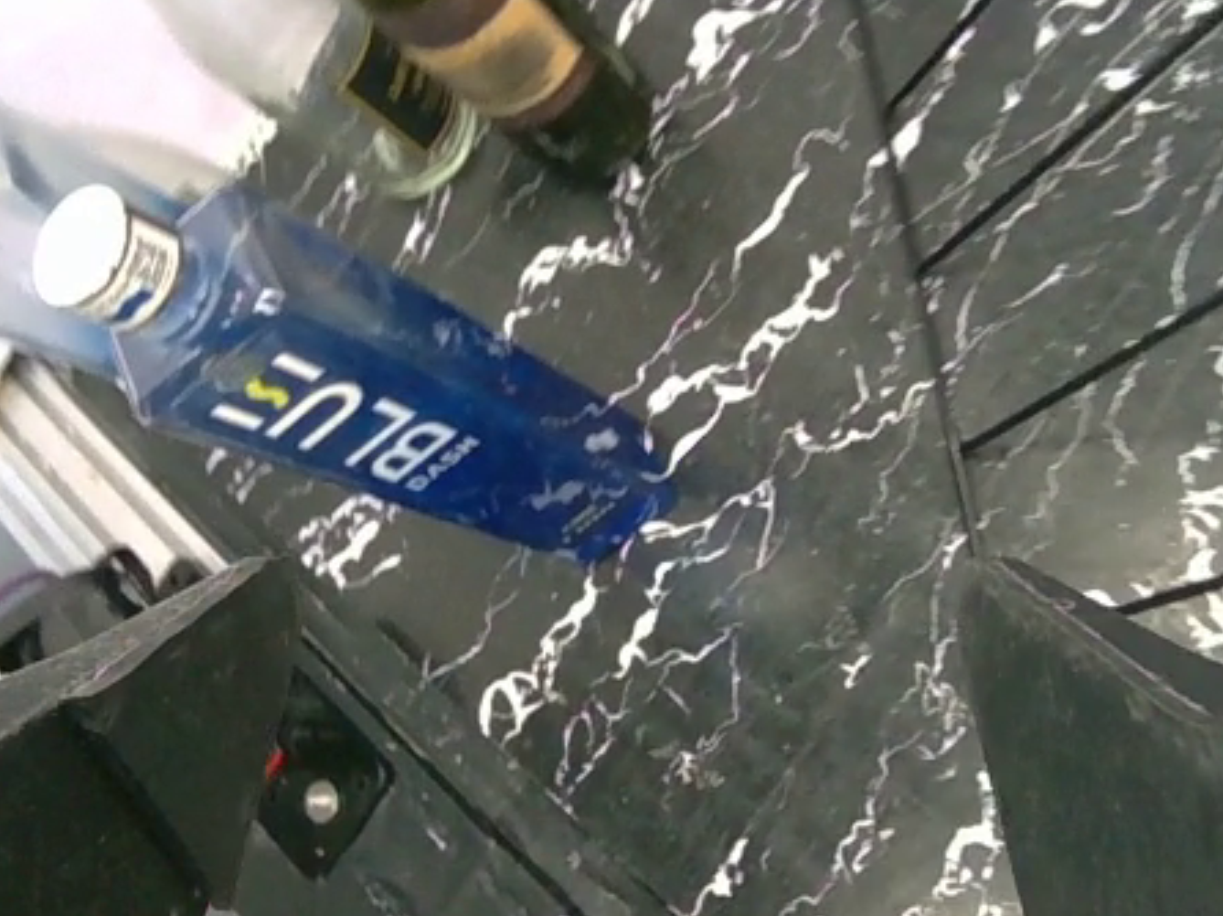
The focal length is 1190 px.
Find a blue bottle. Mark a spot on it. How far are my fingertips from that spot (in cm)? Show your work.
Where the fingertips would meet: pixel (626, 579), depth: about 14.9 cm
Blue bottle: pixel (303, 360), depth: about 34.9 cm
Forward = object depth - fingertip depth = 34.9 - 14.9 = 20.0 cm
Right of the fingertips: about -9.7 cm
Down from the fingertips: about -3.8 cm
Distance = sqrt(forward^2 + right^2 + down^2) = sqrt(20.0^2 + (-9.7)^2 + (-3.8)^2) = 22.6 cm
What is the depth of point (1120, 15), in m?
0.532
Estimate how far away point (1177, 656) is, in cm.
10.4
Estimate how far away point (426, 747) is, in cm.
59.1
